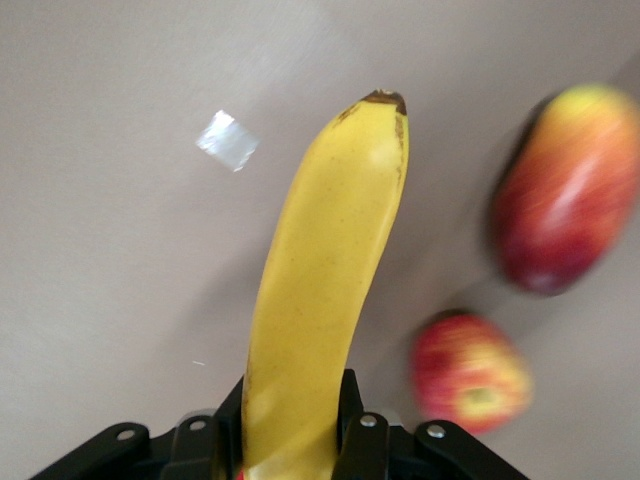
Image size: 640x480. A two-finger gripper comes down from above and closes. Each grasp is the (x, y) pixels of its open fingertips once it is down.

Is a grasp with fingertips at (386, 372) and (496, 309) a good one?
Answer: No

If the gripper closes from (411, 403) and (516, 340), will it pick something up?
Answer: Yes

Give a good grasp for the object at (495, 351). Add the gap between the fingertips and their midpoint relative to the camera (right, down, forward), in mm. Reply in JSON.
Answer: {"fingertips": [[400, 396], [518, 335]], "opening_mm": 89, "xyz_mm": [91, 83, 261]}

